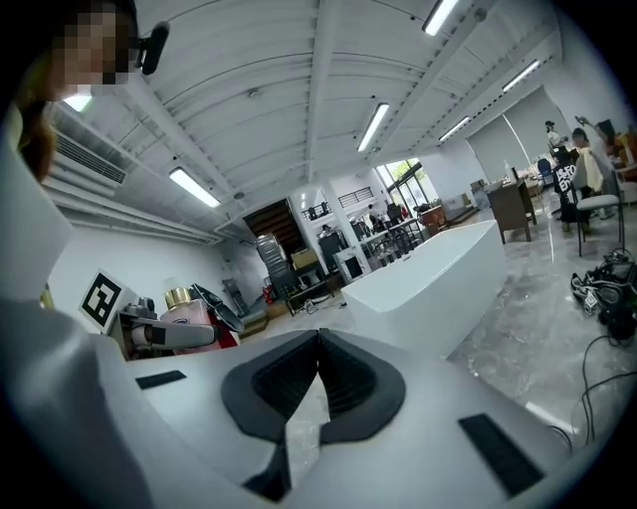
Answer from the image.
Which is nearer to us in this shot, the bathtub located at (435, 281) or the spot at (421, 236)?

bathtub located at (435, 281)

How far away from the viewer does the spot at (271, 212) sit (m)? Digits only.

3.93

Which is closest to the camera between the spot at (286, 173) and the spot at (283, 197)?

spot at (286, 173)

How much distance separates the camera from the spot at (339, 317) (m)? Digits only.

2.01

